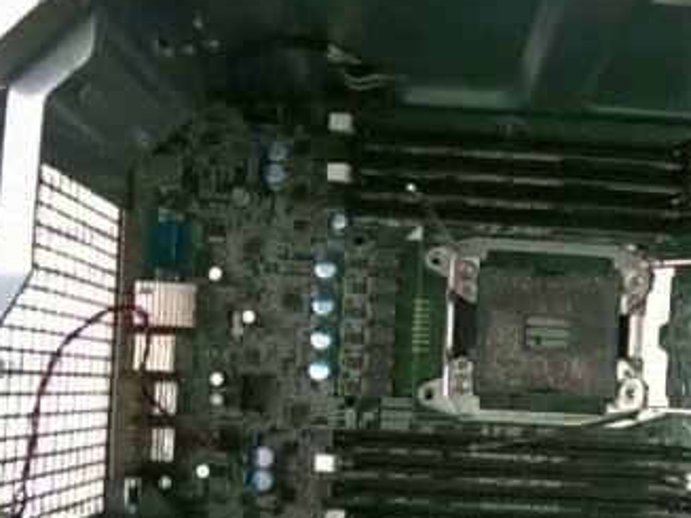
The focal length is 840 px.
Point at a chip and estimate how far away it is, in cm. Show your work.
Position in the image: (544, 324)
Endpoints: (479, 331), (618, 336)
Span in the image = √((618 - 479)² + (336 - 331)²) = 139 px
Actual span ≈ 5.8 cm
Distance from the camera = focal length · actual span / span in the image = 840 · 5.8 / 139 = 35.1 cm
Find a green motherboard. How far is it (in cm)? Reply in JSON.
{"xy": [493, 345], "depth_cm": 34.5}
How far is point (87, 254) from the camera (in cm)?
27.9
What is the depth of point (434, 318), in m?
0.35
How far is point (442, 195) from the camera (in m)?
0.35
